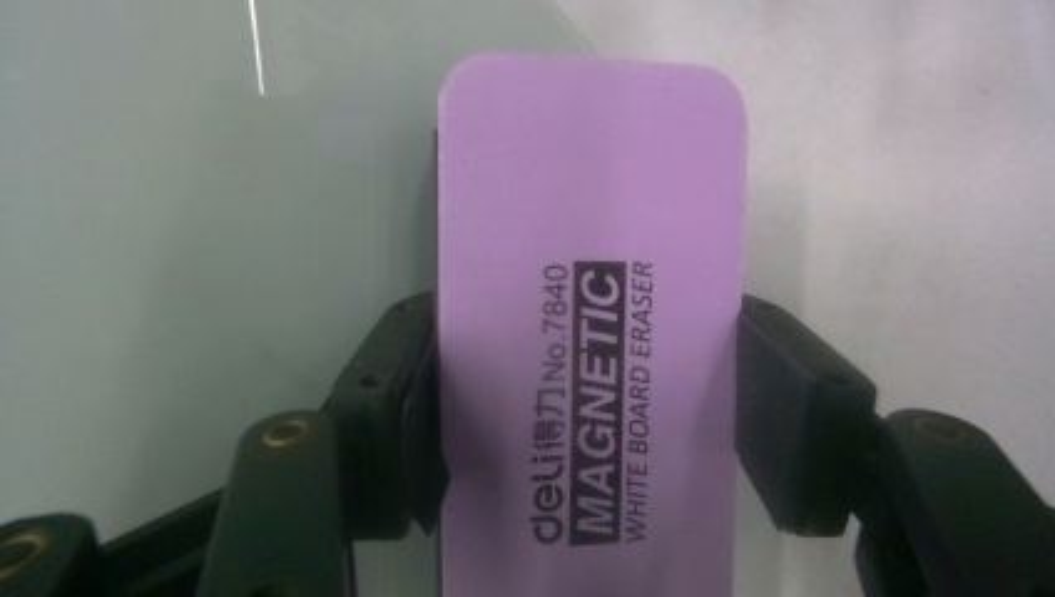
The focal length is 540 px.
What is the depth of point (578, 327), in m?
0.077
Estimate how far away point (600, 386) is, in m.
0.077
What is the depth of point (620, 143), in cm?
7.9
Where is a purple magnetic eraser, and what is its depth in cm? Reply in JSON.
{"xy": [590, 145], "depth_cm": 7.9}
